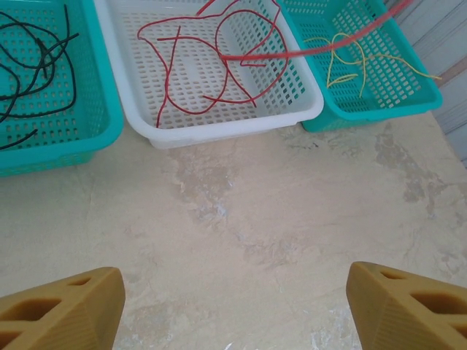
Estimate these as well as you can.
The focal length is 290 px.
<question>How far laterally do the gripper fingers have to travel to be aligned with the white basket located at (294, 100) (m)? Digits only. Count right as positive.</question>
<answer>+0.092</answer>
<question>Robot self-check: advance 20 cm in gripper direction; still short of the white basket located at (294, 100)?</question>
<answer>Yes</answer>
